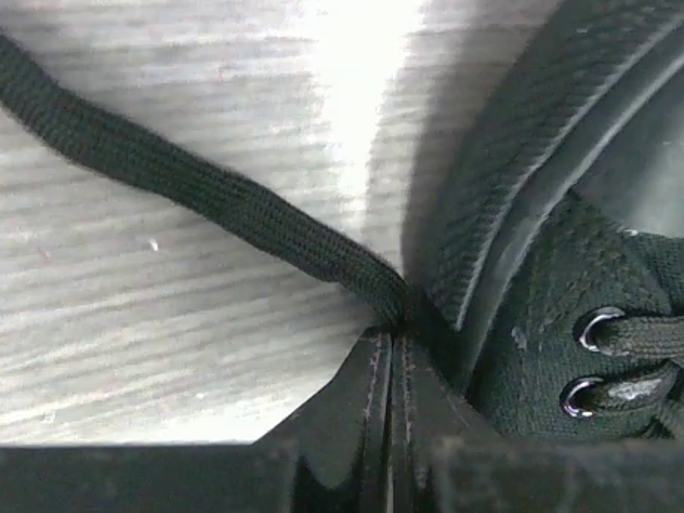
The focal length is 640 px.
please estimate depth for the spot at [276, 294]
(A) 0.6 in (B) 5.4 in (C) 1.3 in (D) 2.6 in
B

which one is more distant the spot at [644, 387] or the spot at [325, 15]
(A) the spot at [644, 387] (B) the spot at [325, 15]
A

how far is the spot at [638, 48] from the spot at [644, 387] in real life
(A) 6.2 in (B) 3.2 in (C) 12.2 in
B

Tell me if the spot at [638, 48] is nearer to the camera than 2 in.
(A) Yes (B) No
B

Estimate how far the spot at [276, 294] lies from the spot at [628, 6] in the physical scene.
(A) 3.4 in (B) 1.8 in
A

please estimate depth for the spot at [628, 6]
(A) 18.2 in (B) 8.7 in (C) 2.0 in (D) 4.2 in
D

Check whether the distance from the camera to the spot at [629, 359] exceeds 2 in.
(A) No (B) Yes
B

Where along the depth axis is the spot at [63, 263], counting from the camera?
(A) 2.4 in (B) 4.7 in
B

